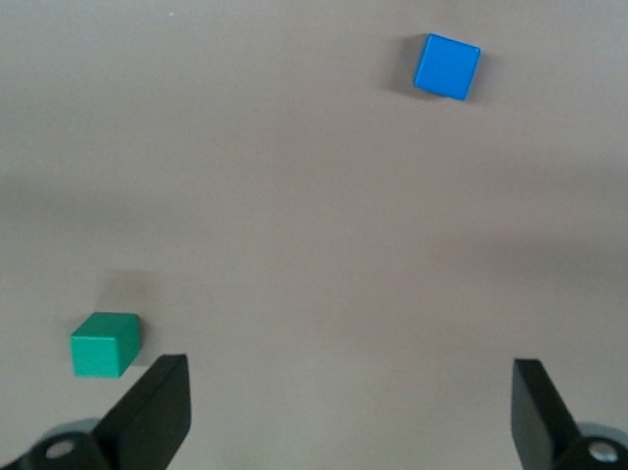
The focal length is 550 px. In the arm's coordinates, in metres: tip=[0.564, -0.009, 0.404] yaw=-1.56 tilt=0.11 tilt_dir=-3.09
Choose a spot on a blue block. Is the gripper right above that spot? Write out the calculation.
Blue block: pixel (448, 64)
Going straight down, the gripper lands at: (376, 142)
Gap right in the picture ~ 0.067 m
Gap up in the picture ~ 0.079 m
Picture right, in the arm's axes = (cos(yaw), sin(yaw)) = (cos(-1.56), sin(-1.56)) = (0.011, -1.000)
Picture up, in the arm's axes = (-sin(yaw), cos(yaw)) = (1.000, 0.011)
Move = gap right * picture right + gap up * picture up = 0.067 * (0.011, -1.000) + 0.079 * (1.000, 0.011) = (0.080, -0.066) m
New position = tip + move = (0.564, -0.009) + (0.080, -0.066) = (0.644, -0.075) m
Length of the move = sqrt(0.080**2 + (-0.066)**2) = 0.104 m
Lined up (within 0.02 m)? 0.104 >= 0.02, so no
